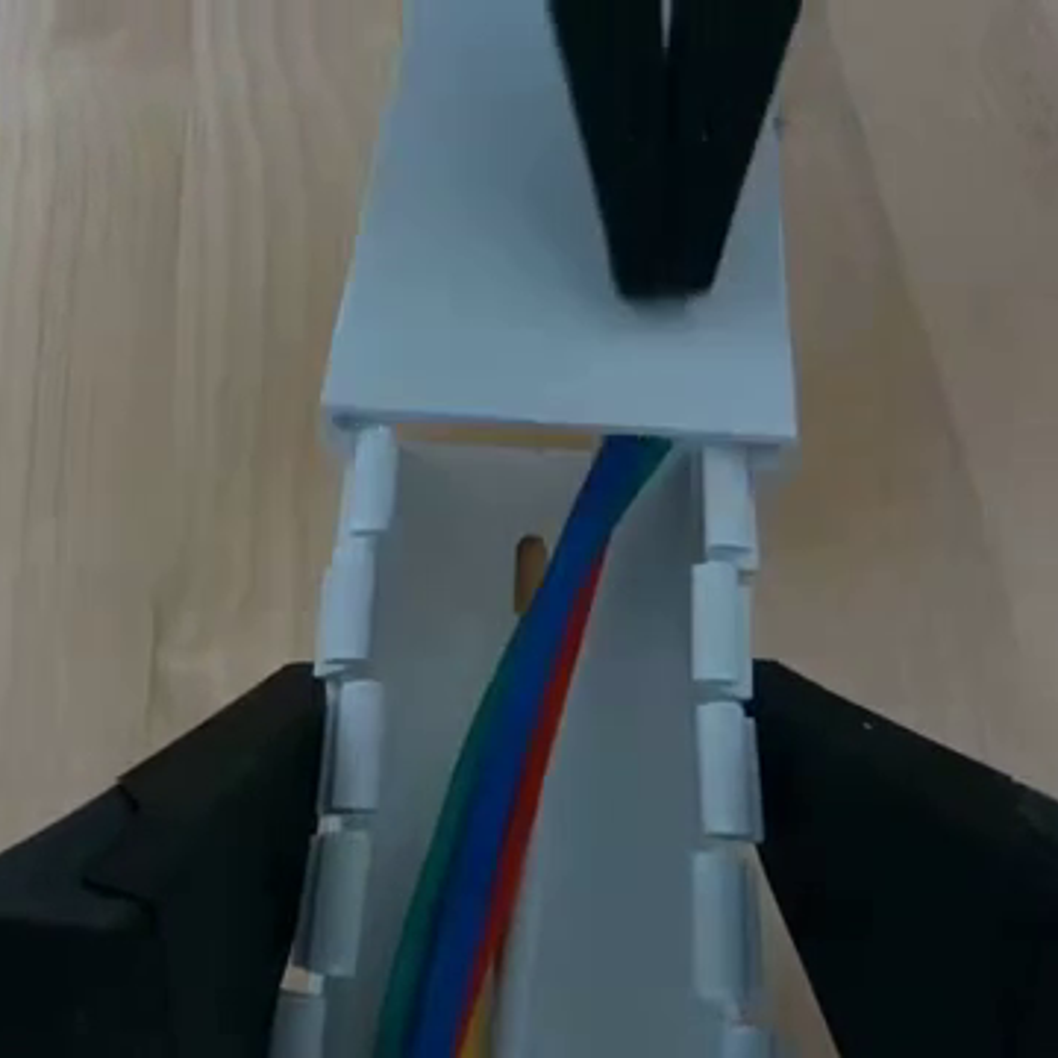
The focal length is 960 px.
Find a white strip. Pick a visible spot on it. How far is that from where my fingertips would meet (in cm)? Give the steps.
Where the fingertips would meet: pixel (543, 704), depth ≈ 11.0 cm
White strip: pixel (362, 692), depth ≈ 9.5 cm
Ahead = object depth − fingertip depth = 9.5 − 11.0 = -1.5 cm
Right of the fingertips ≈ -1.9 cm
Down from the fingertips ≈ -0.4 cm
Straight-line distance = √(ahead² + right² + down²) = √((-1.5)² + (-1.9)² + (-0.4)²) = 2.5 cm
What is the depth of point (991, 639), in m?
0.138
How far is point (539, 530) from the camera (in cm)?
13.6
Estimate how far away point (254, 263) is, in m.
0.169
